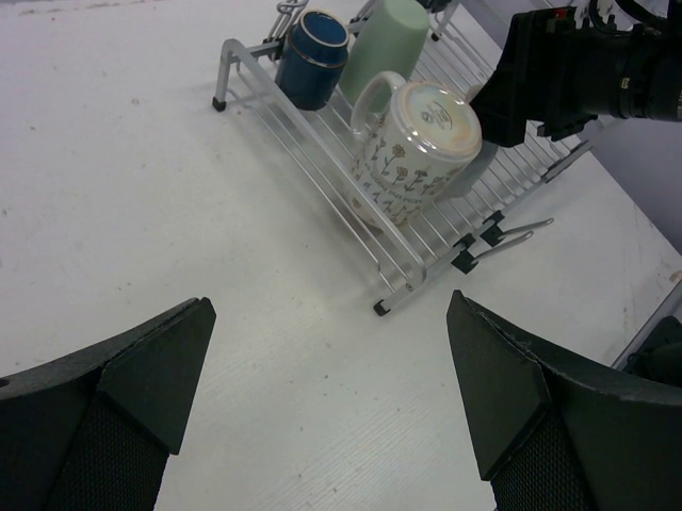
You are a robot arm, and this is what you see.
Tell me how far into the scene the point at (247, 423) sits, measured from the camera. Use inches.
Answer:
13.6 inches
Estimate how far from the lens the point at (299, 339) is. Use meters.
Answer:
0.392 meters
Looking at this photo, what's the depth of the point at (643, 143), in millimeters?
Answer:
690 millimeters
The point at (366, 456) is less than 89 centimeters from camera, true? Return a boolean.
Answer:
true
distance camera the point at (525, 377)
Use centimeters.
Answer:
8.9 centimeters
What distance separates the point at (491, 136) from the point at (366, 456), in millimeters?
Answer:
306 millimeters
